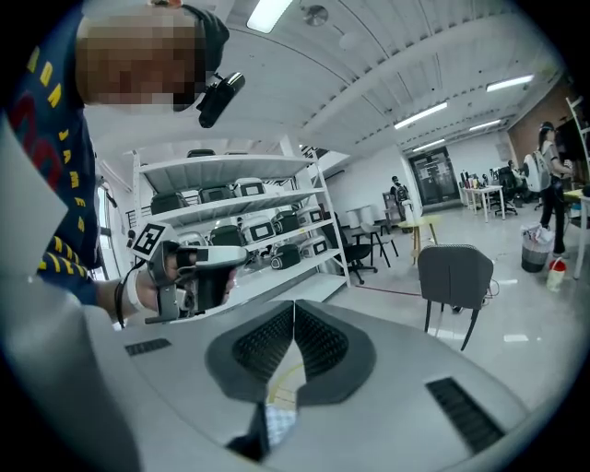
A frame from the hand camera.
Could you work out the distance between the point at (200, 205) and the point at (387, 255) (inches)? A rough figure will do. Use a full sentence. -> The vector from the point at (200, 205) to the point at (387, 255) has a length of 122in.
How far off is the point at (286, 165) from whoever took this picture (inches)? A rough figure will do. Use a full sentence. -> The point at (286, 165) appears at a camera distance of 66in.
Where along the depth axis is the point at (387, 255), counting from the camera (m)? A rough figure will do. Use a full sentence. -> From the lens, the point at (387, 255) is about 2.49m away.
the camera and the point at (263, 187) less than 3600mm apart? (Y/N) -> Y
